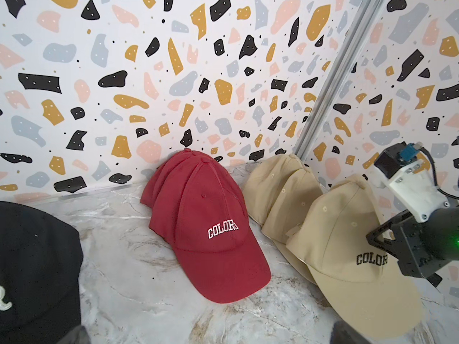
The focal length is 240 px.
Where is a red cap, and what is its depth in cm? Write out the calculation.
Position in the image: (199, 218)
Edge pixels: (168, 173), (257, 290)
Span in pixels = sqrt((257 - 168)**2 + (290 - 173)**2) = 147 px
Actual span ~ 24.2 cm
Depth = focal length * actual span / span in pixels = 240 * 24.2 / 147 = 39.5 cm
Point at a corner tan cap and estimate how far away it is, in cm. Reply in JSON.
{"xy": [374, 297], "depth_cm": 38.0}
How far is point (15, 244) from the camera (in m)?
0.30
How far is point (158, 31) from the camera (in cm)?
39.3
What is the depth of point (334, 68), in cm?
62.7
